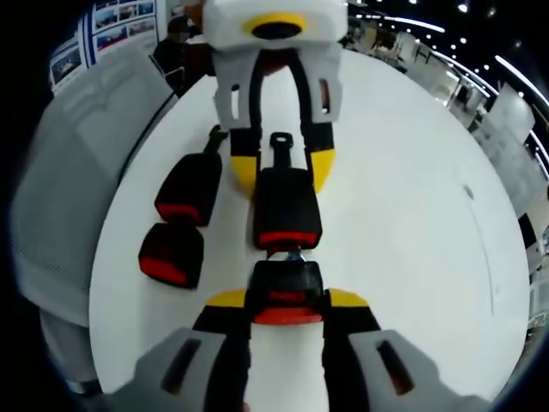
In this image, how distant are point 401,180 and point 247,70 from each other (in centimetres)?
22.4

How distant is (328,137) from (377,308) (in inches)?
5.91

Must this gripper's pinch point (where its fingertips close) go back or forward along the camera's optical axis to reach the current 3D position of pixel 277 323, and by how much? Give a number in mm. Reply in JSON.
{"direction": "back", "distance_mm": 24}

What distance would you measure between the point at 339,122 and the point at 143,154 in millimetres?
310

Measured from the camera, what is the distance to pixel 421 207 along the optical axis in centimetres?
18.7

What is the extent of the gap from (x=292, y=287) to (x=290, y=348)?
57mm

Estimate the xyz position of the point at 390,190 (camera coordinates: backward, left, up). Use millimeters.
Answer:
(-195, -136, 23)

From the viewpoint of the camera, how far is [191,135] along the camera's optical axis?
224 millimetres

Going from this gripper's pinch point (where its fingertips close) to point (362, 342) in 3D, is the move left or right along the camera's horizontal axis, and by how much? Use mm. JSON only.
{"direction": "right", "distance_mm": 27}

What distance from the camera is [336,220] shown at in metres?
0.169

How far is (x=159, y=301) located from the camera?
116 millimetres

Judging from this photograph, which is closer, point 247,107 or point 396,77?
point 247,107

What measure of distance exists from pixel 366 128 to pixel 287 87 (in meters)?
0.189

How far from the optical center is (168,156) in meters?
0.201

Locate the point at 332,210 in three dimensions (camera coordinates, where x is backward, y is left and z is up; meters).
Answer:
(-0.174, -0.051, -0.001)

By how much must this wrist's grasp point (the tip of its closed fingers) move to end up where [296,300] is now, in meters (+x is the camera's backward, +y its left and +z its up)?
(0.023, -0.006, 0.005)

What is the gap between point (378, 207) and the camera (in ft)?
0.593

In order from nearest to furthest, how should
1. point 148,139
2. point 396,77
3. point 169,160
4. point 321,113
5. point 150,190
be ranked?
point 321,113 < point 150,190 < point 169,160 < point 148,139 < point 396,77

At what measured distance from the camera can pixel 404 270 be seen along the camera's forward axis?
14.4cm

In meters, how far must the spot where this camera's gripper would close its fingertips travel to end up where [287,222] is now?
0.053

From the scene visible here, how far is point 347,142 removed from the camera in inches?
9.26

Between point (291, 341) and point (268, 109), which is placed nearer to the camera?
point (291, 341)

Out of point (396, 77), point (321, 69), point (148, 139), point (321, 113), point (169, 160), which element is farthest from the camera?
point (396, 77)

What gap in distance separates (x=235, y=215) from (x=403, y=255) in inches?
6.86

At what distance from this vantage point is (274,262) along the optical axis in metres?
0.123

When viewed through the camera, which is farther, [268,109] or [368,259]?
[268,109]

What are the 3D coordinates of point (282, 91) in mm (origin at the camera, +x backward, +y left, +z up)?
(-313, -4, 240)
